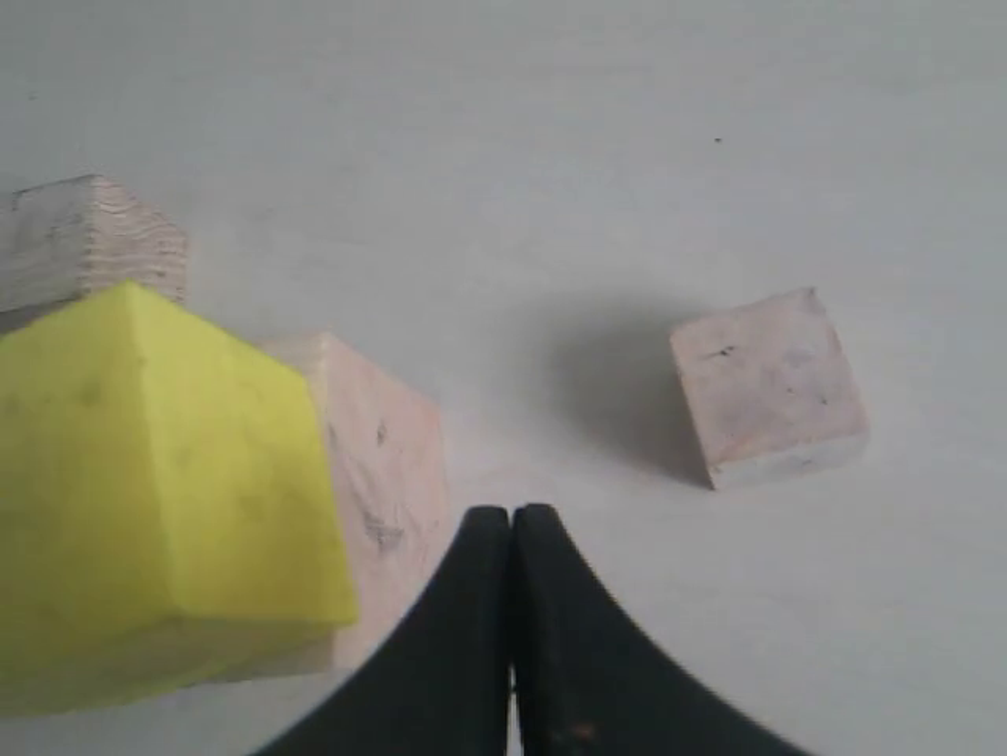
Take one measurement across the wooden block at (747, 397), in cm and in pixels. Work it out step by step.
True span ≈ 3.9 cm
Opposite edges: (691, 415), (849, 367)
Span in the image = √((849 − 691)² + (415 − 367)²) = 165 px
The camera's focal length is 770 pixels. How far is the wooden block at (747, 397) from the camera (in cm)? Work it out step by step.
Depth = focal length × true span / span in the image = 770 × 3.9 / 165 = 18.2 cm
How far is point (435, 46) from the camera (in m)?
0.32
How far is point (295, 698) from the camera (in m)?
0.25
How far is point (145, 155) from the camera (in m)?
0.35
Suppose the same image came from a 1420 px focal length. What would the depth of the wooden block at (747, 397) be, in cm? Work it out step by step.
Depth = focal length × true span / span in the image = 1420 × 3.9 / 165 = 33.6 cm
